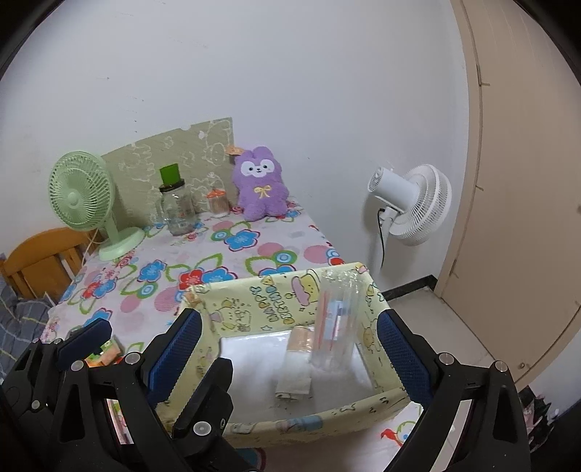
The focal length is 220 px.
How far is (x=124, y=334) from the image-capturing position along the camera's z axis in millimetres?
278

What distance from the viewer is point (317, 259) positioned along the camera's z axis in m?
0.418

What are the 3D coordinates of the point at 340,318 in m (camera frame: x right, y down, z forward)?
(0.053, 0.071, 0.215)

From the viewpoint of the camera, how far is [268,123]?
0.594m

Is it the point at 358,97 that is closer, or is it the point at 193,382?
the point at 193,382

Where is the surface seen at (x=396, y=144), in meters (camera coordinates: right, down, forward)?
(0.408, -0.397, 0.712)

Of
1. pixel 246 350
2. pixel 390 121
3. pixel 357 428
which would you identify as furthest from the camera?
pixel 390 121

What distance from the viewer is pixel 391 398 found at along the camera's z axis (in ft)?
0.364

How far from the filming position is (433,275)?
3.863 feet

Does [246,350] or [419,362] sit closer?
[419,362]

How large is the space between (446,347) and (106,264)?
4.835ft

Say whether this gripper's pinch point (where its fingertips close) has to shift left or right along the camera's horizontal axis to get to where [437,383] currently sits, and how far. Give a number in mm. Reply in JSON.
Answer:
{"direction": "right", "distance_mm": 51}

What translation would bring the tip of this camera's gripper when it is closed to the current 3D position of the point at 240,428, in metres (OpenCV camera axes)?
(-0.031, 0.075, -0.026)

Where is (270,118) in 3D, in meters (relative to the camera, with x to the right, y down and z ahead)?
(-0.054, -0.393, 0.588)

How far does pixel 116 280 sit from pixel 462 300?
151.9cm

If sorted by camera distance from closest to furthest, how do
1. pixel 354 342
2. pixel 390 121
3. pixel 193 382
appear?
pixel 193 382 → pixel 354 342 → pixel 390 121

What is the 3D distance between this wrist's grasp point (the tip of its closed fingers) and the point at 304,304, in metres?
0.122

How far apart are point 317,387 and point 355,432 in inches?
2.66

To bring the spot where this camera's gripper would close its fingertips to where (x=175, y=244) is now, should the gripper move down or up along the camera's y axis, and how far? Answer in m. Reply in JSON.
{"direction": "up", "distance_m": 0.047}

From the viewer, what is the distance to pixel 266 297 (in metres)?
0.237

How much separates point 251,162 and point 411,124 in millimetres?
639

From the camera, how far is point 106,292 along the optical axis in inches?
14.60

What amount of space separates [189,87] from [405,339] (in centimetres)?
72.5

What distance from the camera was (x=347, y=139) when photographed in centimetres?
67.0

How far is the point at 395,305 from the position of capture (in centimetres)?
117.8

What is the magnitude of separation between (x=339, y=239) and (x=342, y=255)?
0.282ft

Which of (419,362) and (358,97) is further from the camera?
(358,97)
